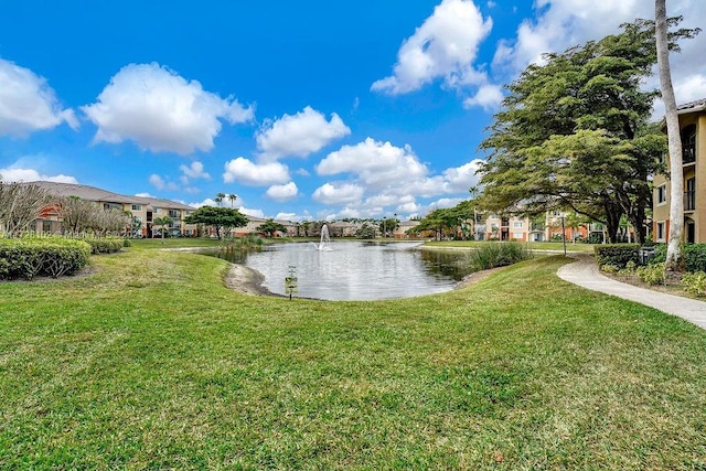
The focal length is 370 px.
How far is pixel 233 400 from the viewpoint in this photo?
358 cm

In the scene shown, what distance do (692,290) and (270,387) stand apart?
31.8 feet

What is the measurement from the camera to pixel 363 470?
8.63ft

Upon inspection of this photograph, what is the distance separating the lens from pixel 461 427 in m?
3.16

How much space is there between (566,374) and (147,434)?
4.23 metres

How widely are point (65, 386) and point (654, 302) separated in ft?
32.5

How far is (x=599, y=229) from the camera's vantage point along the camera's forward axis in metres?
55.8

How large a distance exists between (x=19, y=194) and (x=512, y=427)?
20.2 m

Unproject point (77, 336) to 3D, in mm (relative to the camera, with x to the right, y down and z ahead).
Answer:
(-4096, 1510, 5492)

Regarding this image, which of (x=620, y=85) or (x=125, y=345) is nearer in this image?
(x=125, y=345)

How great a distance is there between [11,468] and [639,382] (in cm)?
562

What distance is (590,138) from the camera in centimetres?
1222

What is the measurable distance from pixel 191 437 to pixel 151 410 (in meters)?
0.68

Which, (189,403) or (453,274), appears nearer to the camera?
(189,403)

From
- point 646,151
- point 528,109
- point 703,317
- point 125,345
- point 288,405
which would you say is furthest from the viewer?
point 528,109

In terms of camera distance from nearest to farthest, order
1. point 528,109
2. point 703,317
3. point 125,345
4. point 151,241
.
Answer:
point 125,345
point 703,317
point 528,109
point 151,241

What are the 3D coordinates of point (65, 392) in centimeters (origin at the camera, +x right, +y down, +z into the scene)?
(-294, 160, 378)

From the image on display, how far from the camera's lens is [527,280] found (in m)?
11.8

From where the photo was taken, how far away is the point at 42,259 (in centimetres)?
1067

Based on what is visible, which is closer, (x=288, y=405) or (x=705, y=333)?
(x=288, y=405)

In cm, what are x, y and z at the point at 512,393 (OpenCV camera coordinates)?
(160, 159, 371)

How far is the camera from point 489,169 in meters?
19.0

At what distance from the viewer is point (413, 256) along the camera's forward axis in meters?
35.9
